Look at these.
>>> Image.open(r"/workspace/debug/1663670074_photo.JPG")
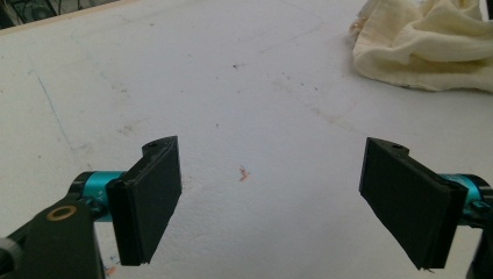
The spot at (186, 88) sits 25 cm from the camera.
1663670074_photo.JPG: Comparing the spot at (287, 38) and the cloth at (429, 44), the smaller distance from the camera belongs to the cloth at (429, 44).
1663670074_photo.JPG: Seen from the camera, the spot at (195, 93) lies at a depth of 24 cm.
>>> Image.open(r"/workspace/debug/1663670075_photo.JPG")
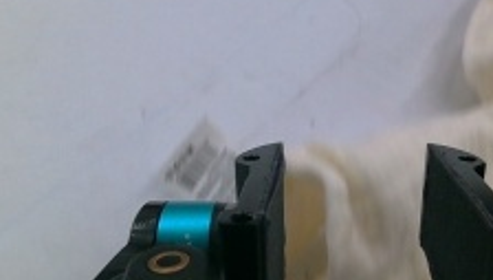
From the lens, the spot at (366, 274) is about 14 cm away.
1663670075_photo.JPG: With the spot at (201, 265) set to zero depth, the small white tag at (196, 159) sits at 13 cm.
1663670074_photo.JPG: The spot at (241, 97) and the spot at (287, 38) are 13 cm apart.
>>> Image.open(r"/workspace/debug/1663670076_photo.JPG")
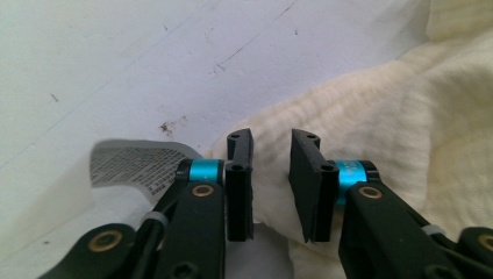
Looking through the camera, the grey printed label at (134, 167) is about 11 cm away.
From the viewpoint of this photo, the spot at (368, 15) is 14 cm away.
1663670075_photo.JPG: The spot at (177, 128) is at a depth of 20 cm.
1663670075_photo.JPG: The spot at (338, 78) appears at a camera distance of 23 cm.
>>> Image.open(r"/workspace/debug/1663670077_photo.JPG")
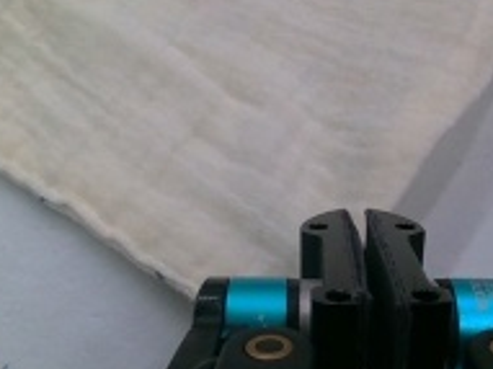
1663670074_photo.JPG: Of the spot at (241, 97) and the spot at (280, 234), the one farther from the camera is the spot at (241, 97).
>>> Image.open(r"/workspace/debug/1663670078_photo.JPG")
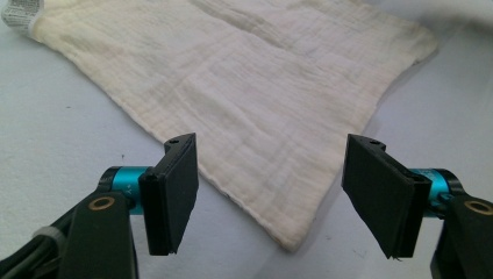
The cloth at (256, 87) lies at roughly 20 cm from the camera.
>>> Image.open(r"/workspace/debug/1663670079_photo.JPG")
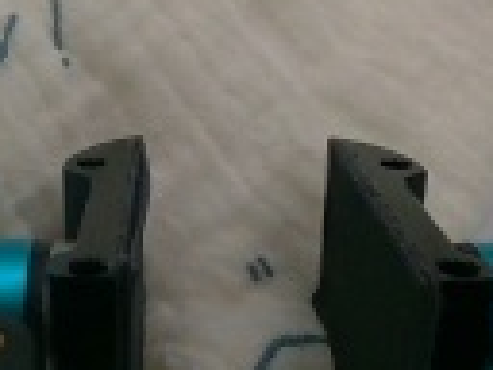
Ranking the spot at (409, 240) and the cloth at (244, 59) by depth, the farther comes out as the cloth at (244, 59).
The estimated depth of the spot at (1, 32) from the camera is 10 cm.
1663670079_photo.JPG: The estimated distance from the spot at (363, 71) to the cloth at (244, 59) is 2 cm.
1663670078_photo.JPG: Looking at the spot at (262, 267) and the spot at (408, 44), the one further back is the spot at (408, 44).
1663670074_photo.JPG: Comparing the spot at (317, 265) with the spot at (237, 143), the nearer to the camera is the spot at (317, 265).
